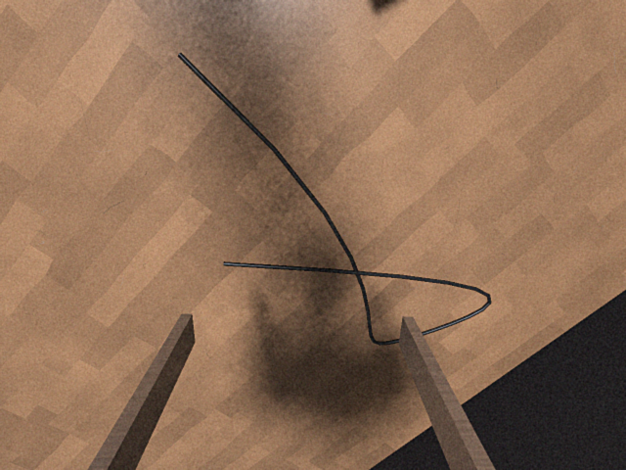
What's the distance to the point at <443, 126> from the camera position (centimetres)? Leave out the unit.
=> 21.4
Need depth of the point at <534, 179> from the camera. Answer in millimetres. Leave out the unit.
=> 232
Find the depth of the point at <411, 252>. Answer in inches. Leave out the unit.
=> 9.7
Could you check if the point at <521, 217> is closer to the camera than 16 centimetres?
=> no
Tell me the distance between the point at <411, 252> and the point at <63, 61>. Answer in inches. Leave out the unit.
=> 9.7
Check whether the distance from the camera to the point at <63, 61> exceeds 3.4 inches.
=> yes
